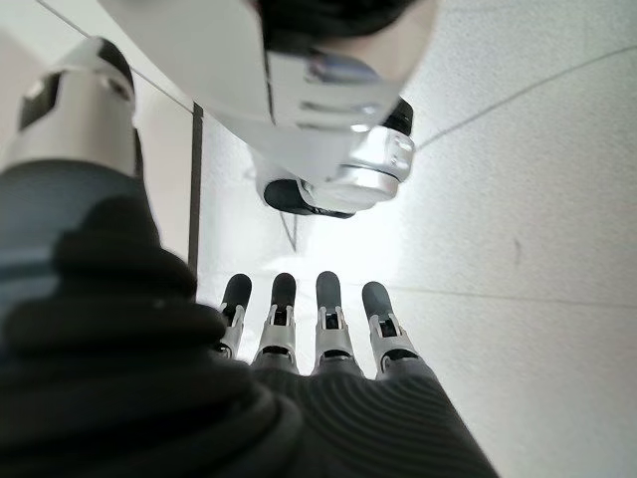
Q1. Along the viewing direction, how far away is the spot at 253,324, in mm?
A1. Roughly 606 mm.

Q2. need distance the spot at 69,24 to the spot at 506,57
Measure in mm.
A2. 662 mm or so.

Q3. i need the depth for the spot at 269,188
Measure in mm.
A3. Depth: 583 mm.

Q4. Which of the spot at 448,266 and the spot at 78,102 is the camera farther from?
A4. The spot at 448,266, by depth.

